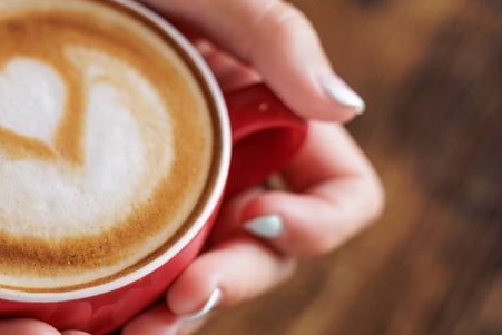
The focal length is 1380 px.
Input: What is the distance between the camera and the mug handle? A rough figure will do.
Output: Its depth is about 0.39 metres.
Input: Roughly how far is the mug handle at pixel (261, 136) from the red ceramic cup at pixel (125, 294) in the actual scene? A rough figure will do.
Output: Estimated: 0.07 metres.
